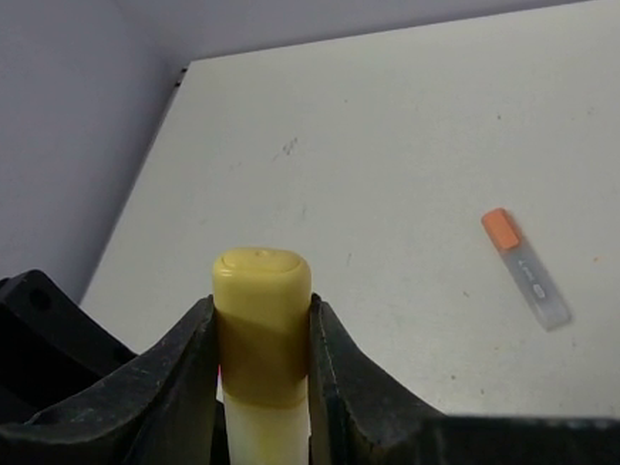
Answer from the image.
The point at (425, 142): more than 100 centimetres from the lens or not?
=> No
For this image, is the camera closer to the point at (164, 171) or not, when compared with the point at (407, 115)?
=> No
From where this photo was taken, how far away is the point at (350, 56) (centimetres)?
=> 71.9
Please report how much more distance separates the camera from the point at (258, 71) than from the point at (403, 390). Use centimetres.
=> 70.1
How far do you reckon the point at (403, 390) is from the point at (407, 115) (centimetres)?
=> 57.2
